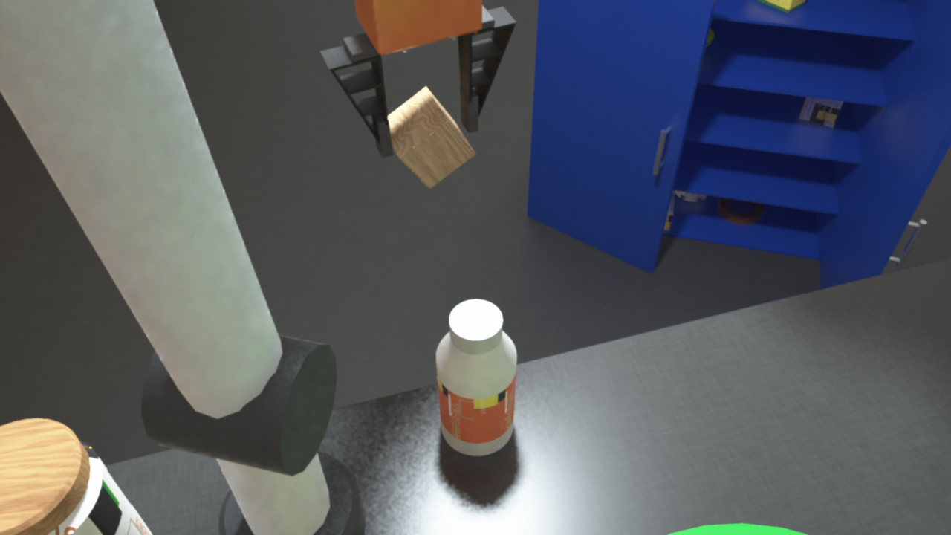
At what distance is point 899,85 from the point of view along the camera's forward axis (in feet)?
4.71

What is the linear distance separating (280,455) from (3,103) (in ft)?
8.04

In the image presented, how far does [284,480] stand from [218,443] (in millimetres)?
54

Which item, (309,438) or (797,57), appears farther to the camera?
(797,57)

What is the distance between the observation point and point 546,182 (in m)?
1.78

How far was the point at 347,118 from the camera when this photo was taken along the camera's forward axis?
2212 millimetres

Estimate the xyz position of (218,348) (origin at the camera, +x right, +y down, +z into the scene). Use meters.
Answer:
(-0.097, 0.030, 0.283)

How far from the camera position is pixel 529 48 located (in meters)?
2.48

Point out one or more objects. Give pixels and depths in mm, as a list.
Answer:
- block [428,138]: 547 mm

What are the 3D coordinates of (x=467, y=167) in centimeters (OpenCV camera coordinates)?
(-2.1, -27.1, 204.4)

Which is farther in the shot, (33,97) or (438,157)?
(438,157)

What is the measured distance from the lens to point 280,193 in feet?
6.48

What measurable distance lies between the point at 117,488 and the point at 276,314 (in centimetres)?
134.0

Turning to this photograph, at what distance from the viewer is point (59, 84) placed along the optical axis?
192 mm

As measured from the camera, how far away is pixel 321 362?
1.125 ft

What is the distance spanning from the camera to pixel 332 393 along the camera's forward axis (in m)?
0.36

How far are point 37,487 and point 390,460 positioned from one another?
0.690 ft

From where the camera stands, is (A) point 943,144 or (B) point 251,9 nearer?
(A) point 943,144
